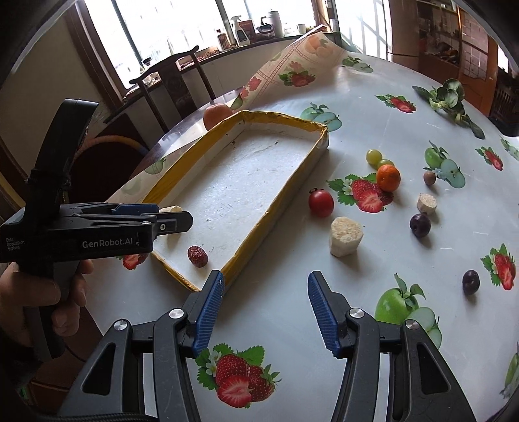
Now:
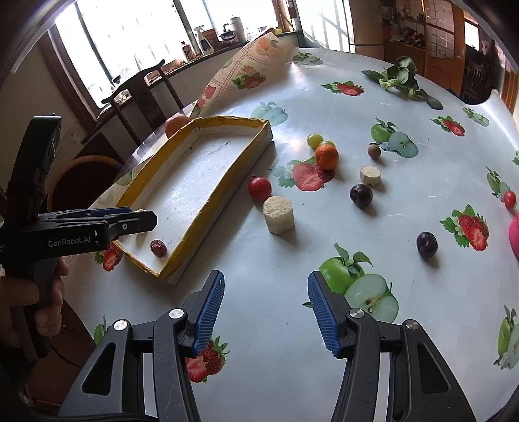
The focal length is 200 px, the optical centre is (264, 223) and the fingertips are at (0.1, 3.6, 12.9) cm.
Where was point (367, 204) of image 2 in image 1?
[424, 235]
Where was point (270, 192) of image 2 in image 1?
[332, 209]
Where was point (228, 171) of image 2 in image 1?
[290, 180]
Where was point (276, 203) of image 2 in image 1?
[345, 225]
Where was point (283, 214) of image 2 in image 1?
[354, 240]
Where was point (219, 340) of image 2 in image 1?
[270, 368]
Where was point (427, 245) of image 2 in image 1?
[472, 284]
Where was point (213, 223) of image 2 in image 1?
[266, 235]
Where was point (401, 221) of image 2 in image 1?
[451, 255]
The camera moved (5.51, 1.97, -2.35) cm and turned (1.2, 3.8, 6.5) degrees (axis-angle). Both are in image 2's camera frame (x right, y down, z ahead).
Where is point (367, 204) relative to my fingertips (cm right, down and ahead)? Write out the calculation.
Same point in image 1: (424, 235)
Lens distortion: too large to triangulate
Depth by eye ~ 21.4 cm
Right of the camera ~ 12.1 cm
Down from the camera ~ -2.2 cm
Offset = (right, down, depth) - fingertips = (12.1, -2.2, 21.4) - (0.1, 3.6, 12.9) = (12.0, -5.8, 8.5) cm
Between the fingers? no
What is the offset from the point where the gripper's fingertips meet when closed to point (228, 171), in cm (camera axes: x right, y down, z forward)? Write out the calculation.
Same point in image 1: (290, 180)
Lens distortion: small
Corrected for the turn = (290, 180) rotated by (-1.2, -3.8, -6.5) degrees = (272, 183)
Shift in x = 272 - 228 = 44 px
Pixels from centre = 272 - 264 = 8 px
Depth = (focal length * move right - pixels from centre * move ahead) / shift = (200 * 5.51 - 8 * (-2.35)) / 44 = (1102 - (-18.8)) / 44 = 1120.8 / 44 = 25.5 cm
Right of the camera ~ -4.7 cm
Down from the camera ~ -6.8 cm
Offset = (right, down, depth) - fingertips = (-4.7, -6.8, 25.5) - (0.1, 3.6, 12.9) = (-4.8, -10.4, 12.6) cm
Between the fingers? no
